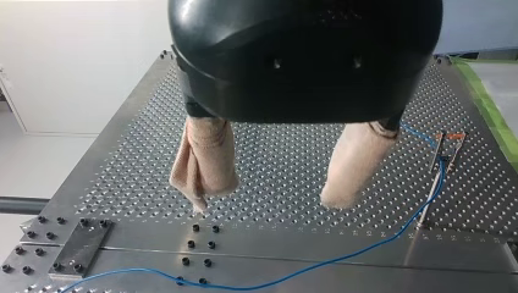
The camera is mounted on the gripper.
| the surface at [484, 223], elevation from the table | 0.0 centimeters |
